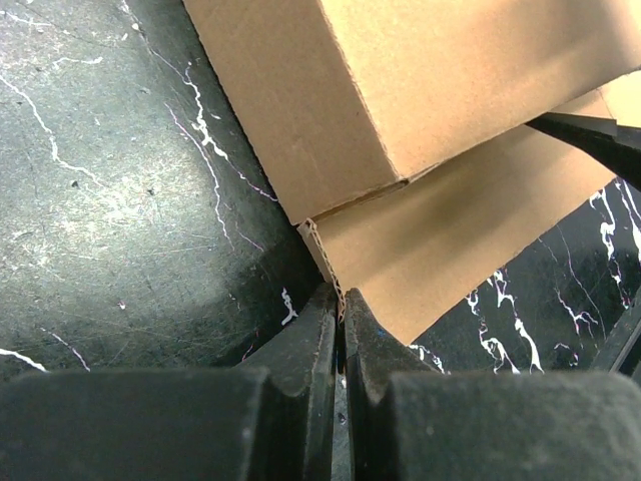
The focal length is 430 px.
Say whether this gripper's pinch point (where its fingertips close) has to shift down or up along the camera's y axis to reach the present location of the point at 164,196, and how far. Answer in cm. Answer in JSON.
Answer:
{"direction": "up", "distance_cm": 3.3}

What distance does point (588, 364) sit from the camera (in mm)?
237

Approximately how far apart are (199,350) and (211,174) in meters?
0.06

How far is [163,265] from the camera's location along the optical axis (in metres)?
0.14

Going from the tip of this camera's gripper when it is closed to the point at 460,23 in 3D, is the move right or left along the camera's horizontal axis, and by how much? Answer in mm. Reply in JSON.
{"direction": "right", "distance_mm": 35}

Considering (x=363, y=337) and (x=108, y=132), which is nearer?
(x=363, y=337)

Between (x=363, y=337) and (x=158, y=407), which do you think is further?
(x=363, y=337)

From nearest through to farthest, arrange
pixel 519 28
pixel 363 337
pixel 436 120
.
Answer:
pixel 363 337, pixel 436 120, pixel 519 28

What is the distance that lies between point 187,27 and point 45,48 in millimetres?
44

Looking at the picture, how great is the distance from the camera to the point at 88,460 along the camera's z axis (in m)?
0.03

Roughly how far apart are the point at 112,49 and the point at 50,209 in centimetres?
5.4

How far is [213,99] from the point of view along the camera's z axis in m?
0.15

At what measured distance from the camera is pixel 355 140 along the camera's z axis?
0.12 metres

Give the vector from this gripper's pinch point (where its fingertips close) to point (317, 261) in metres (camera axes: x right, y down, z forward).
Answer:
(-0.008, -0.012, 0.008)

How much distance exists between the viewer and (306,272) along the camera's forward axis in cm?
15.9

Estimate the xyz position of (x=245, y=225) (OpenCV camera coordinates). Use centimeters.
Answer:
(-2.5, -0.5, 15.1)

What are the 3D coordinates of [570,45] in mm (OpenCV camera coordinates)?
(90, -70, 149)

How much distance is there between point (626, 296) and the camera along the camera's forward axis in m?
0.27

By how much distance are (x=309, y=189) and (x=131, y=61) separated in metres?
0.07

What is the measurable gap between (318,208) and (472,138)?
0.169 ft

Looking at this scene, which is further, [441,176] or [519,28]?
[441,176]

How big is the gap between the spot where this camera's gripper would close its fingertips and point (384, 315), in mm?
28

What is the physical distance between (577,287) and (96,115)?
0.823 ft

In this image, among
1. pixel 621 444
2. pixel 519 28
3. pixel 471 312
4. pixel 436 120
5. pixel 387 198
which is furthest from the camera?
pixel 471 312

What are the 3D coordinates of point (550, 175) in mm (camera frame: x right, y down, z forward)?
(124, -35, 226)

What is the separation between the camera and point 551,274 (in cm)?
23.2

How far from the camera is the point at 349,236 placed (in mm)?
162
